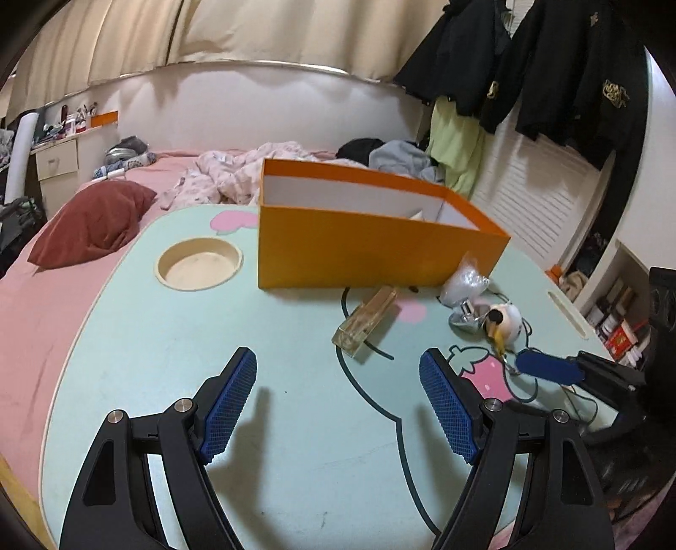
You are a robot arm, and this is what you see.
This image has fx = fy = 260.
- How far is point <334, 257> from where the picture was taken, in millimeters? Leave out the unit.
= 185
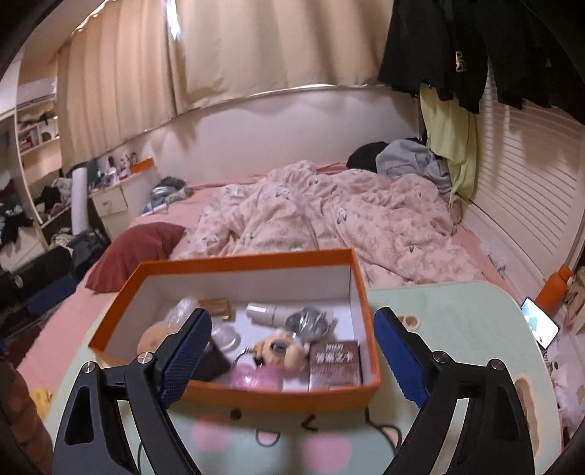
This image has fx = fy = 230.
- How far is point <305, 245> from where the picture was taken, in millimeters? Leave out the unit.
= 587
